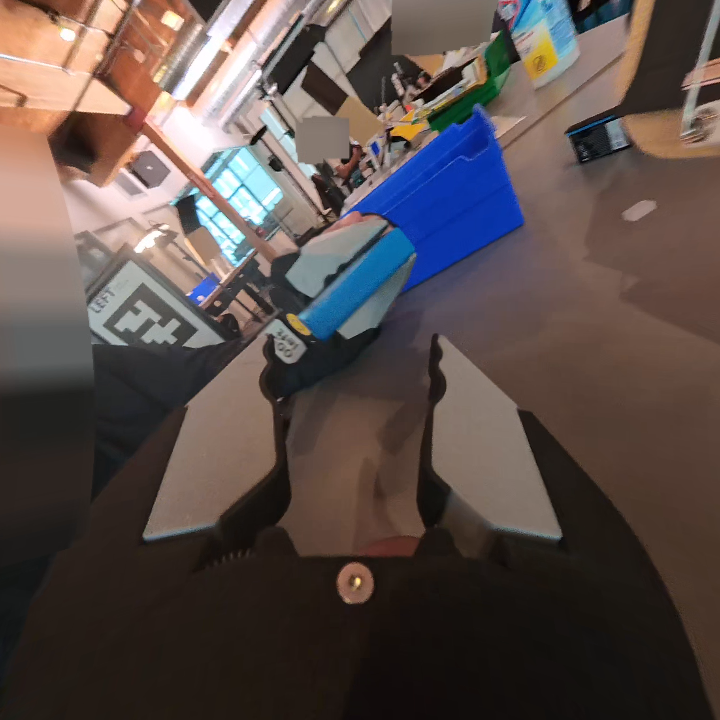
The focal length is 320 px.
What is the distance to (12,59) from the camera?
2.900 metres

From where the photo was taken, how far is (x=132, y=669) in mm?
40

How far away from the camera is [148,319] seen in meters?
0.729

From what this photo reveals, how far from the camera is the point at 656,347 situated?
0.180 metres

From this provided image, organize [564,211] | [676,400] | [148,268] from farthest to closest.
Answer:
1. [148,268]
2. [564,211]
3. [676,400]

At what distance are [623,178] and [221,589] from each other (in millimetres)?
414

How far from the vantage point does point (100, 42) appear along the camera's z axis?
3.433 meters

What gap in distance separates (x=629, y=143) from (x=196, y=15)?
4.758 meters

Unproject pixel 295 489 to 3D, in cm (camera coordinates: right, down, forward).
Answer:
(-6.3, 12.5, 30.4)

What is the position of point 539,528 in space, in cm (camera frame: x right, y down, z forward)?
(3.4, 3.3, 6.2)

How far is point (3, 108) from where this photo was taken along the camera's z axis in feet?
9.973

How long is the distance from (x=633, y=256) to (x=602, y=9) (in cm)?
462.6

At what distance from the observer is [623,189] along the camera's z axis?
28.8cm

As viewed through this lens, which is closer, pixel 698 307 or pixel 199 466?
pixel 199 466

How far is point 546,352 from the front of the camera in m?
0.224

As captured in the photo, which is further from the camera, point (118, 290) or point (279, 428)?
point (118, 290)

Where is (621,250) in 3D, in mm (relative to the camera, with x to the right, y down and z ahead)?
(194, -81, 242)

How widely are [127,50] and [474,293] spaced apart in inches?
226.00

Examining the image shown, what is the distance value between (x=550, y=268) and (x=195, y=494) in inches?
12.27

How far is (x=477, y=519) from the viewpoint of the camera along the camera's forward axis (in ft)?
0.206

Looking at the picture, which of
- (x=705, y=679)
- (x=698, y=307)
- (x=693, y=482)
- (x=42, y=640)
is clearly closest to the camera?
(x=42, y=640)

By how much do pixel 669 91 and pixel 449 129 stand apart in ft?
1.213

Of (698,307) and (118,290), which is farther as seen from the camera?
(118,290)
